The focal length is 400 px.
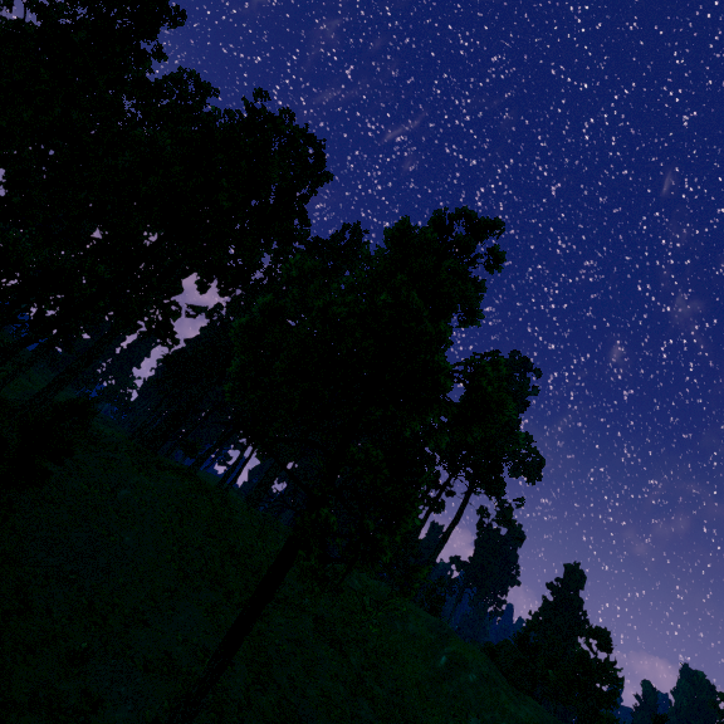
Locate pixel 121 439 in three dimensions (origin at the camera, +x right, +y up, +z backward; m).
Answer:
(-18.98, -5.95, -31.41)

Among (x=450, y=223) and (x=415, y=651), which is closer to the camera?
(x=450, y=223)

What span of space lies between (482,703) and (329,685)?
14.5m

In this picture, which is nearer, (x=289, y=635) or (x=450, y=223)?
(x=450, y=223)

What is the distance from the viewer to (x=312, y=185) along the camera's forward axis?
41915 millimetres

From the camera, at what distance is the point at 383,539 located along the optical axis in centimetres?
840

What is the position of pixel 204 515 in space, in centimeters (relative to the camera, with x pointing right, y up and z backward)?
(-1085, -1043, -2774)

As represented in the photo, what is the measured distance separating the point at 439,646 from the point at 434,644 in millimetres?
445

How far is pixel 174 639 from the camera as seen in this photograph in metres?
18.6

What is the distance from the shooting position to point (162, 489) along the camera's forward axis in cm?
2616

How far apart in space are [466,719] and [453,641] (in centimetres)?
710

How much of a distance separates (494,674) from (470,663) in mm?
2112

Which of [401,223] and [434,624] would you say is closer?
[401,223]

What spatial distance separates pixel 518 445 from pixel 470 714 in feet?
93.7

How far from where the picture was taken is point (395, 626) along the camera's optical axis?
34833 mm

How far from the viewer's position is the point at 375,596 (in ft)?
119

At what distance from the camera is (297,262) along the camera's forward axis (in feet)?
34.9

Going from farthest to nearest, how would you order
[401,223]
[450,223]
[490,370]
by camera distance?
[450,223] > [401,223] > [490,370]

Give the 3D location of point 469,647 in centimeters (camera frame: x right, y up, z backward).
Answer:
(911, -2421, -3564)

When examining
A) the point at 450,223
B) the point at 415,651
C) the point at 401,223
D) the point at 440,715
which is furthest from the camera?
the point at 415,651

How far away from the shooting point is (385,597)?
37.0m

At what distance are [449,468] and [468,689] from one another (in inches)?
881

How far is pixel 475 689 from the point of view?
3155 centimetres
